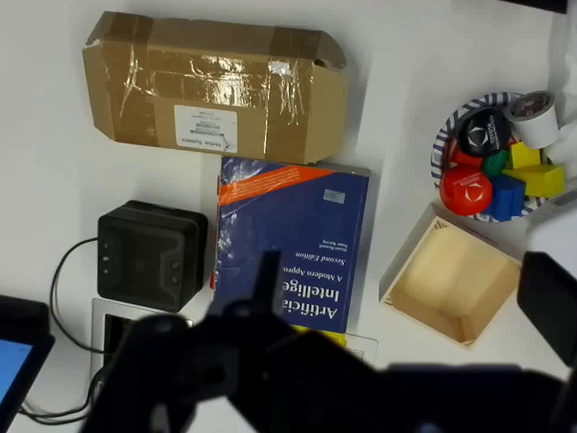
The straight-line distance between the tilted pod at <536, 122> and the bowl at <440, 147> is ten centimetres.
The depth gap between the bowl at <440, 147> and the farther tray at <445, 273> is eight centimetres.
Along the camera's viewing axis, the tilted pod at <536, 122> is forty-four centimetres out.
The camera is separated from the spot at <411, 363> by sixty-three centimetres.
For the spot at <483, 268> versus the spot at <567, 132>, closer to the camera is the spot at <567, 132>.
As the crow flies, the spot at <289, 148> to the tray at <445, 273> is twenty-seven centimetres.
